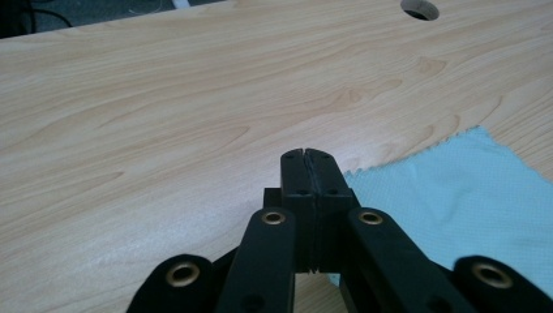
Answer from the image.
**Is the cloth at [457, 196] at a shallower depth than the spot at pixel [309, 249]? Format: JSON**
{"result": false}

